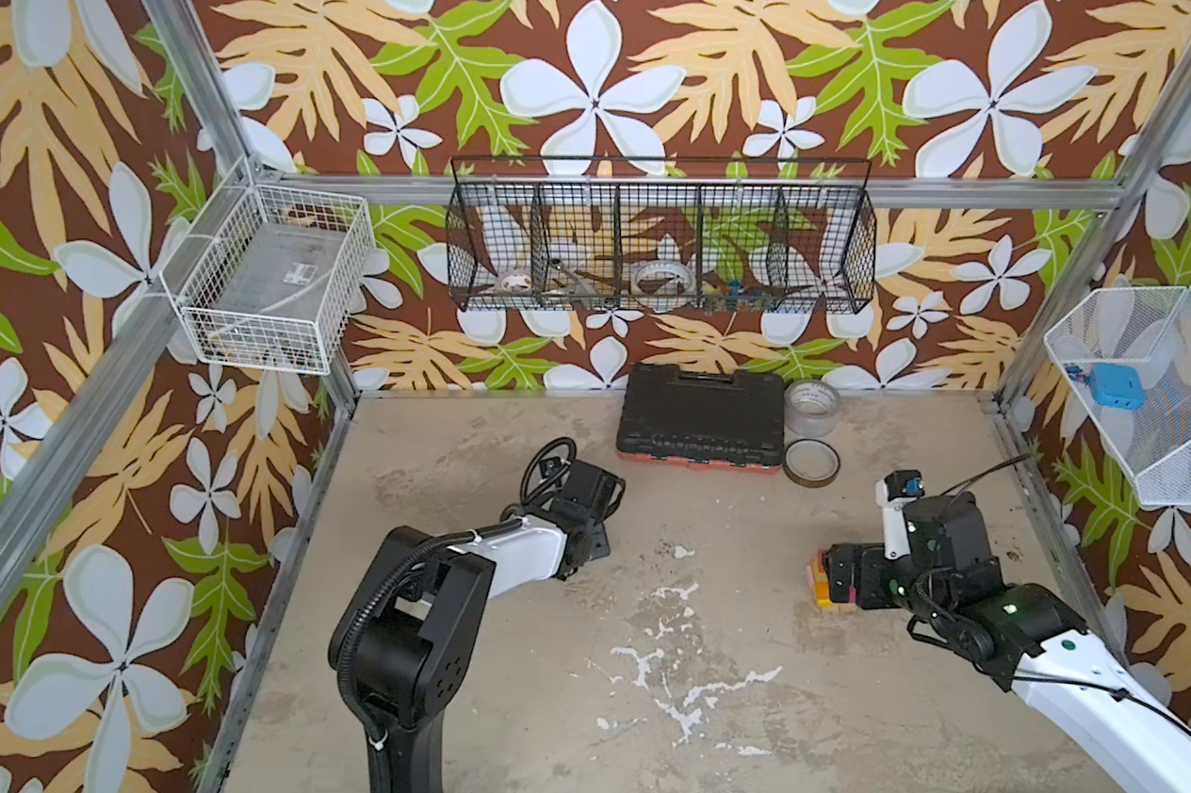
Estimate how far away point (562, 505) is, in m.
0.815
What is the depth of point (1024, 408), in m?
1.237
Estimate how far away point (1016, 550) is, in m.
1.027
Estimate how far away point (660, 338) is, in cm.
117.4
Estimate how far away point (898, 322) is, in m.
1.155
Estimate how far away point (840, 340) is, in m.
1.181
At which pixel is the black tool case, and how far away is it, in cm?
(735, 421), 113.7 cm
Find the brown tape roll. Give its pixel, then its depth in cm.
(807, 462), 112.3 cm
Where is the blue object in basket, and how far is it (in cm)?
(1111, 384), 87.5 cm
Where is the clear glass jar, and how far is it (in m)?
(810, 408), 1.207 m
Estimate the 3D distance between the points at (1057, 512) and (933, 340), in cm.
34.8
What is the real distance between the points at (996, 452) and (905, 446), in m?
0.152
